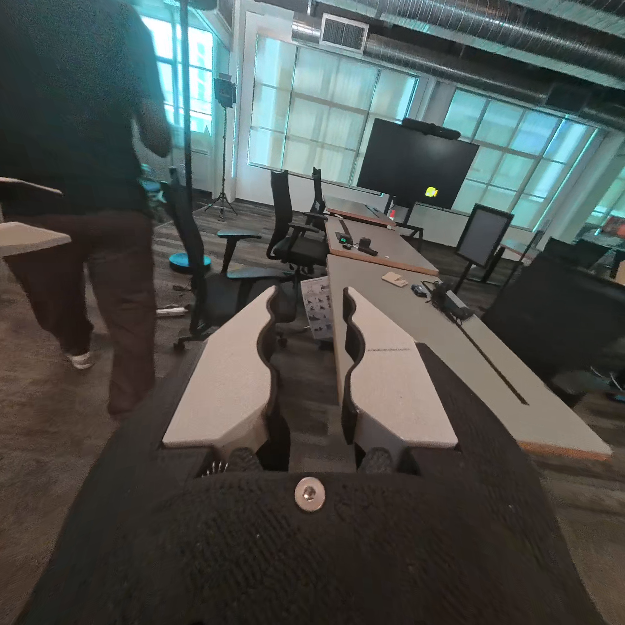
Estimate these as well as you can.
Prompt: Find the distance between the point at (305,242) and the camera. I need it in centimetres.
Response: Around 239.6 centimetres.

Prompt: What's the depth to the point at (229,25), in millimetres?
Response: About 4151 millimetres from the camera.

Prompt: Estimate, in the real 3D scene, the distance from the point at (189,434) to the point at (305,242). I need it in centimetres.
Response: The distance is about 242.6 centimetres.

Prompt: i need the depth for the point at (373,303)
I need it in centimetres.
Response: That's 120.4 centimetres.

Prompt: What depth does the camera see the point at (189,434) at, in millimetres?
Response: Approximately 65 millimetres.

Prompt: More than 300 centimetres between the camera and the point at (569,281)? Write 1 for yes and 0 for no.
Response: 0

